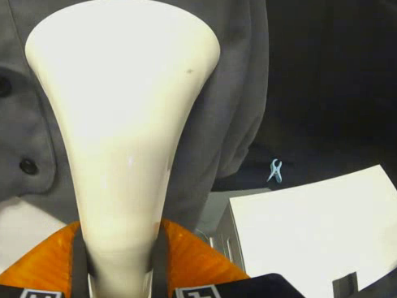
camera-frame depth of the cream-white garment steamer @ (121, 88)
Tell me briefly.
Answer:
Roughly 117 millimeters.
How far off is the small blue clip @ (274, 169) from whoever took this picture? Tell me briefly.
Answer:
1351 millimeters, roughly.
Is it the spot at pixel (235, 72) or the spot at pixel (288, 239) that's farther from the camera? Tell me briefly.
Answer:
the spot at pixel (288, 239)
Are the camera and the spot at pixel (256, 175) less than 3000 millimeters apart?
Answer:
yes
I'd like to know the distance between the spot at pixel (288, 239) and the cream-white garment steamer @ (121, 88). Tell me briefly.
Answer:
About 595 millimeters.
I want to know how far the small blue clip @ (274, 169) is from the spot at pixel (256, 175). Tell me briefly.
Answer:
Somewhere around 116 millimeters.
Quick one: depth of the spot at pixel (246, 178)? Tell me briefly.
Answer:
That's 1418 millimeters.
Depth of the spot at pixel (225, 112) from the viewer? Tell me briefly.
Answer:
200 millimeters, roughly.
